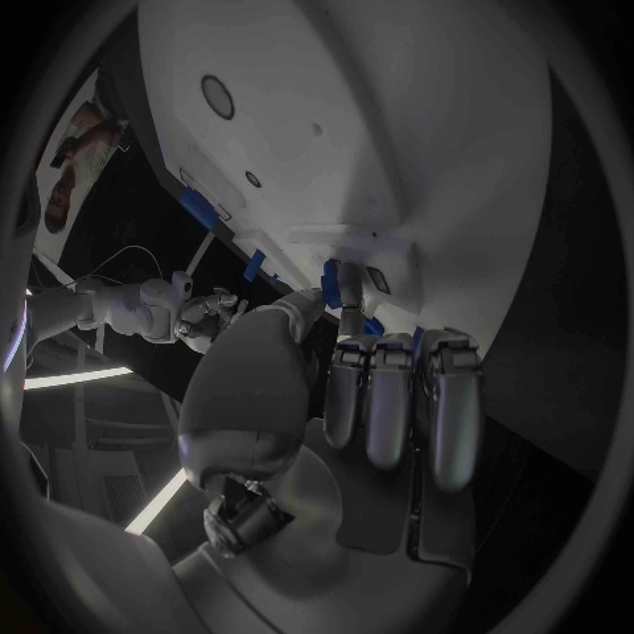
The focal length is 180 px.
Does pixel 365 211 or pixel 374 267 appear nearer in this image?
pixel 365 211

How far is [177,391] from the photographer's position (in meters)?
1.053

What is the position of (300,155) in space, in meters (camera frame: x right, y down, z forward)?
(-0.008, -0.055, 0.064)

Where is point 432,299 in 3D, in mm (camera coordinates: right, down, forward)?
(73, -9, 102)

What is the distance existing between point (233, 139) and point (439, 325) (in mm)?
170

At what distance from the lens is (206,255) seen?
984 millimetres

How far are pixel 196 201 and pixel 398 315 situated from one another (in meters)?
0.269

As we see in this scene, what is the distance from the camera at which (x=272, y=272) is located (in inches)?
12.17

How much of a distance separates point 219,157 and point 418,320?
18.6 cm

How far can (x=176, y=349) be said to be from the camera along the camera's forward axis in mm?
1034

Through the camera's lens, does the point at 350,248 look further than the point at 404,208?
Yes

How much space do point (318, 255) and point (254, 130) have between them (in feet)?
0.293

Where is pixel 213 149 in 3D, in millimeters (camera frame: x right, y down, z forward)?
(-75, -95, 92)

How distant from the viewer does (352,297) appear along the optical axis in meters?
0.143

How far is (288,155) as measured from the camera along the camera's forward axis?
0.220 feet

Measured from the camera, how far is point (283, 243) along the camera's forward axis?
0.652 ft

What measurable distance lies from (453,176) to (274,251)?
20.7cm

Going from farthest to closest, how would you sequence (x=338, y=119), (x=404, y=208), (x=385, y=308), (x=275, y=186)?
(x=385, y=308)
(x=275, y=186)
(x=404, y=208)
(x=338, y=119)

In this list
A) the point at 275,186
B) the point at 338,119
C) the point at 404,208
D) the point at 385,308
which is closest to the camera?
the point at 338,119

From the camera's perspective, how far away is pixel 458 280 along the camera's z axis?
74 millimetres

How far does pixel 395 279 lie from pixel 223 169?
158mm

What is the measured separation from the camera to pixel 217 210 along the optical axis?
0.537ft
